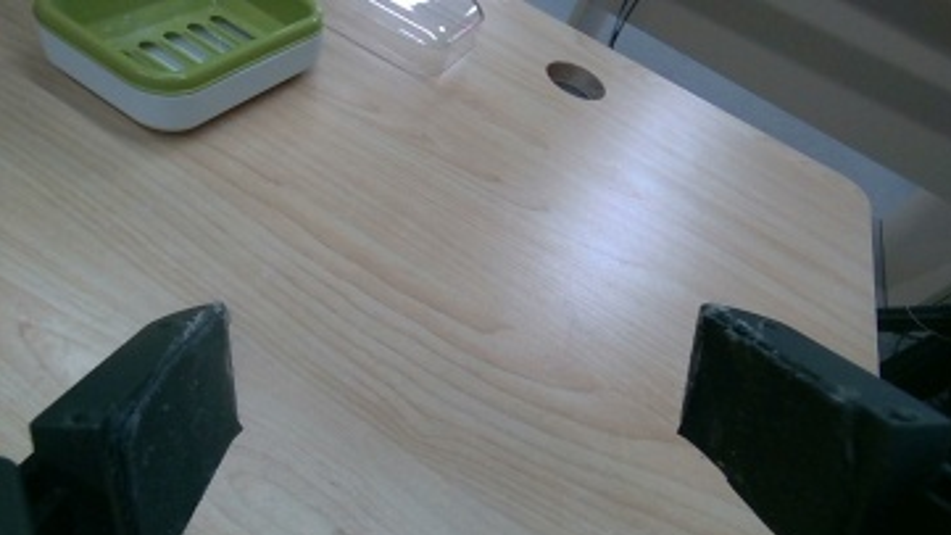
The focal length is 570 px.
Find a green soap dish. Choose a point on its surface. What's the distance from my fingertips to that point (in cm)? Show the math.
Where the fingertips would meet: pixel (473, 349), depth ≈ 11.2 cm
Green soap dish: pixel (185, 72), depth ≈ 26.4 cm
Ahead = object depth - fingertip depth = 26.4 - 11.2 = 15.2 cm
Right of the fingertips ≈ -12.1 cm
Down from the fingertips ≈ -11.9 cm
Straight-line distance = sqrt(ahead^2 + right^2 + down^2) = sqrt(15.2^2 + (-12.1)^2 + (-11.9)^2) = 22.8 cm
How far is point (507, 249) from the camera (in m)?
0.31
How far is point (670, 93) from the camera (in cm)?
46.8
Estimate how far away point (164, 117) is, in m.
0.27
